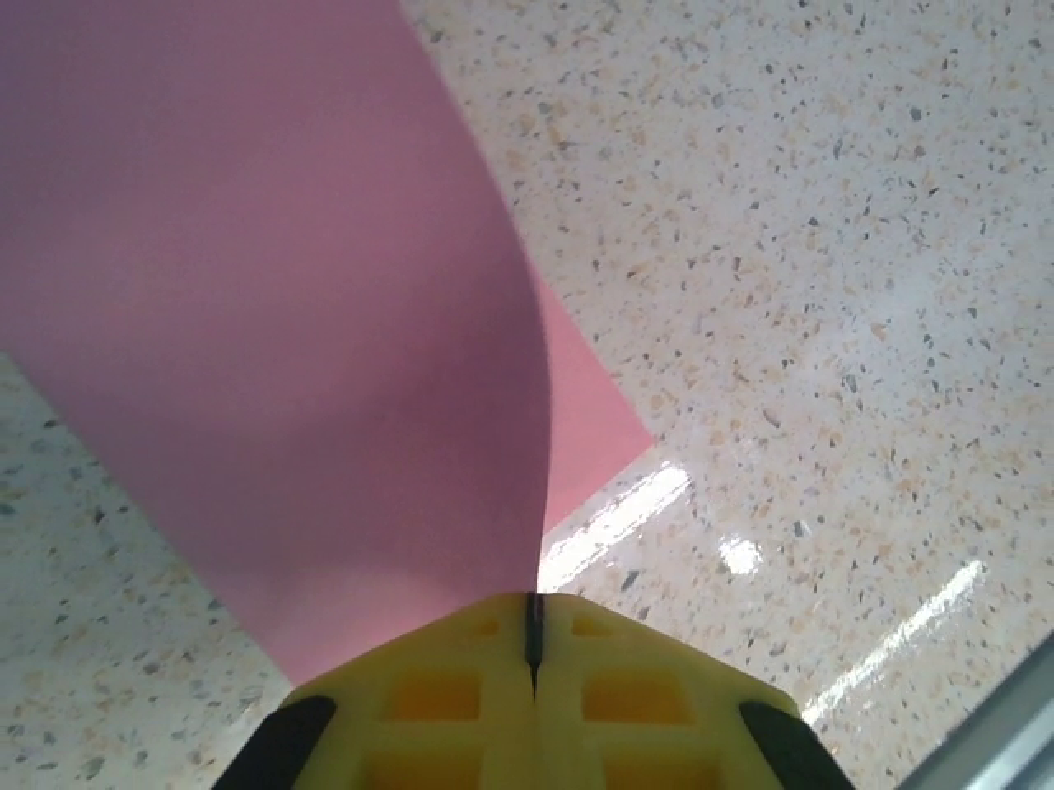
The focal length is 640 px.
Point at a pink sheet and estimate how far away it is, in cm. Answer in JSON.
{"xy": [269, 297], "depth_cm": 13.1}
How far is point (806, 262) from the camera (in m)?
0.166
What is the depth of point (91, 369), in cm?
12.2
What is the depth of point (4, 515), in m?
0.119
